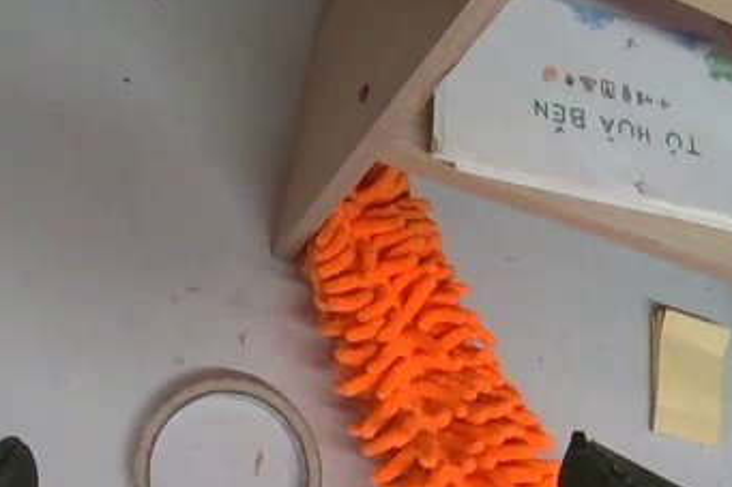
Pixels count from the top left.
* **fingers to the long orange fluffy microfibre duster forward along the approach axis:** 5.4 inches.
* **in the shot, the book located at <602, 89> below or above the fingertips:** Above.
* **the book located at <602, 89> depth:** 14.3 inches.
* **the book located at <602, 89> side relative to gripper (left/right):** Right.
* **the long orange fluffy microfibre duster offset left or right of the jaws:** Right 2.7 inches.
